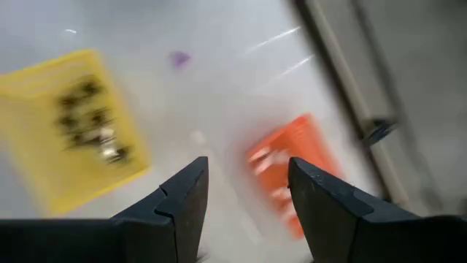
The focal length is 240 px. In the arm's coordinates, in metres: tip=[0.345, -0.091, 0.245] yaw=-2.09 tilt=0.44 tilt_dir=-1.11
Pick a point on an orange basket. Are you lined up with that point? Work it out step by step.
Orange basket: pixel (309, 144)
Spot straight below the gripper: (196, 143)
Offset right in the picture ≈ 0.178 m
Offset up in the picture ≈ -0.003 m
Picture right, in the arm's axes = (cos(yaw), sin(yaw)) = (cos(-2.09), sin(-2.09)) = (-0.496, -0.868)
Picture up, in the arm's axes = (-sin(yaw), cos(yaw)) = (0.868, -0.496)
Move = offset right × picture right + offset up × picture up = 0.178 × (-0.496, -0.868) + (-0.003) × (0.868, -0.496) = (-0.091, -0.153) m
Target = tip + move = (0.345, -0.091) + (-0.091, -0.153) = (0.254, -0.244) m
Distance to move = √((-0.091)² + (-0.153)²) = 0.178 m
Lined up (within 0.02 m)? 0.178 ≥ 0.02, so no
